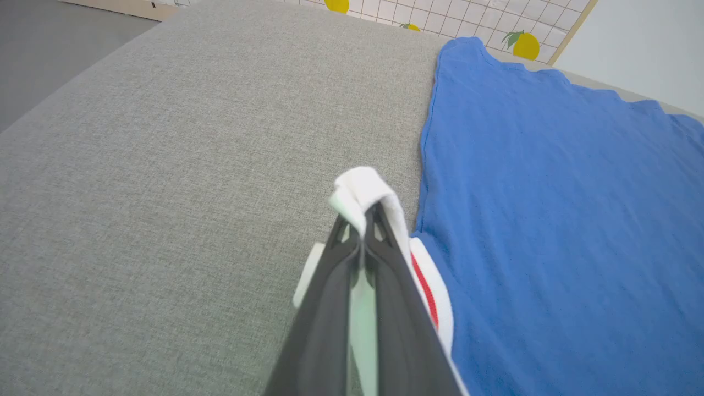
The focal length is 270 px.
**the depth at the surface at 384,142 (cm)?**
It's roughly 21.1 centimeters from the lens.

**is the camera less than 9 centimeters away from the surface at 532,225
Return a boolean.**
false

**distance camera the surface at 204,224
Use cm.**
It's about 16.0 centimeters away.

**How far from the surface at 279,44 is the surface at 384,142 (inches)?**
approx 6.6 inches

